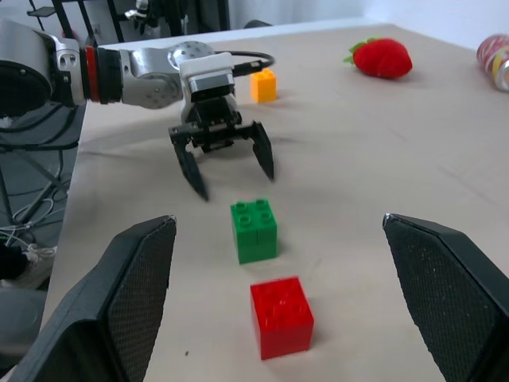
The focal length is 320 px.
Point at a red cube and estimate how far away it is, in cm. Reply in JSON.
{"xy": [280, 316], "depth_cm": 16.3}
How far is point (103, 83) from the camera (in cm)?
32.0
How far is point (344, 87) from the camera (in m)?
0.50
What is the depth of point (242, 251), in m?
0.23
